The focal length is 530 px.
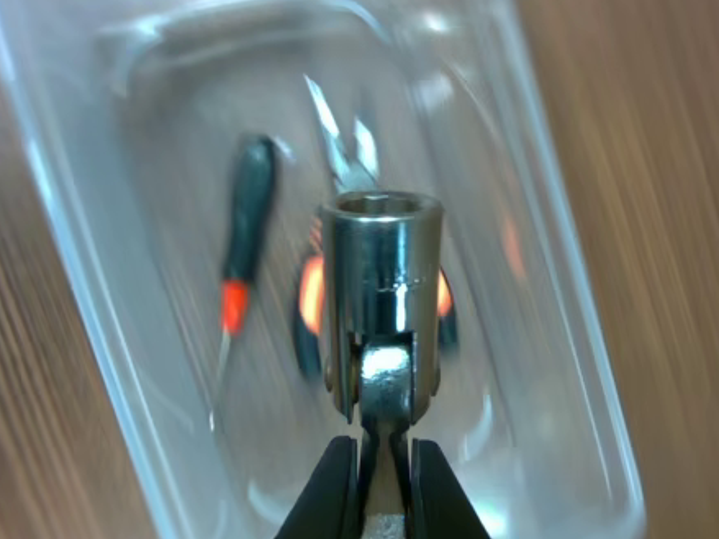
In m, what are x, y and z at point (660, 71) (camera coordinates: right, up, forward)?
(0.199, 0.131, 0.338)

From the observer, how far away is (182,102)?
27.7 cm

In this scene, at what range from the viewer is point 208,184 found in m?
0.28

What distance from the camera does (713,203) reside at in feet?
1.14

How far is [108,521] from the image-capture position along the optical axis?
27.1cm

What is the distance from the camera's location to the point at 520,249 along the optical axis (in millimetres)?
317

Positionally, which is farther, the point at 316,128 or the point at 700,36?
the point at 700,36

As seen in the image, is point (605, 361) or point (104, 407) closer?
point (104, 407)

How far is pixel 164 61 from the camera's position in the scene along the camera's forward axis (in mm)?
275

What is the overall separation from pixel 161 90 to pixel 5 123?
2.88 inches

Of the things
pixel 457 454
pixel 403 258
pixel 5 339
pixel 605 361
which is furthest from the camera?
pixel 605 361

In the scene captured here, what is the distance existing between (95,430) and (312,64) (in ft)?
0.72

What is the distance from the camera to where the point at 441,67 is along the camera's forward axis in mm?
306

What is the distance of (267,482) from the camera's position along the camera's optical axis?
287 mm

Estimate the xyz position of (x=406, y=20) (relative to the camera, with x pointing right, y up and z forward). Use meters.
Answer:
(0.028, 0.142, 0.302)

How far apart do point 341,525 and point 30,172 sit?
10.37 inches

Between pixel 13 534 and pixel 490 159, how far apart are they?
1.039ft

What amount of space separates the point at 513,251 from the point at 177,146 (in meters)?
0.20

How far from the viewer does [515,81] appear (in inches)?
12.45

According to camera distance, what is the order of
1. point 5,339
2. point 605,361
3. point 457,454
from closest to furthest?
point 5,339, point 457,454, point 605,361

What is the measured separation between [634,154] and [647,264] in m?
0.07

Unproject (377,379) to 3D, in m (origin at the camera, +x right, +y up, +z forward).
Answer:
(0.003, -0.016, 0.078)
